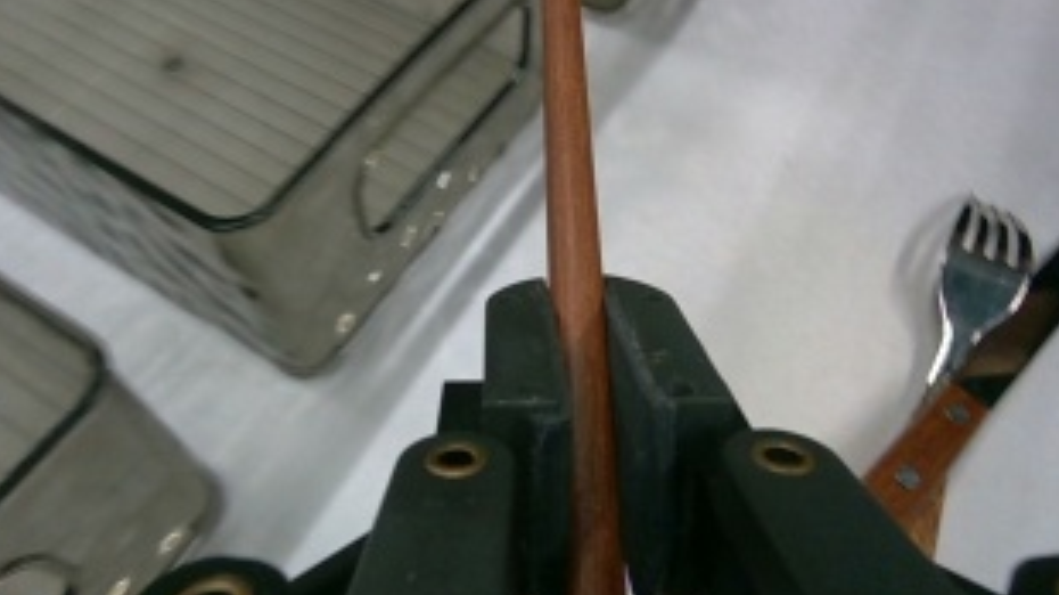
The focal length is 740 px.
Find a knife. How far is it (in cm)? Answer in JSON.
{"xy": [906, 473], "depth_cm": 18.2}
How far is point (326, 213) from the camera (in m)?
0.174
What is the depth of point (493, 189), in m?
0.255
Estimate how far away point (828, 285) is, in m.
0.237
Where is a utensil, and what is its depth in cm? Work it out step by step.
Pixel: (988, 251)
Edge pixels: (941, 291), (1015, 306)
Size in the image = √((1015 − 941)² + (306 − 291)²) = 76 px
Actual size ≈ 2.1 cm
Distance from the camera = focal length × actual size / size in the image = 740 × 2.1 / 76 = 20.4 cm
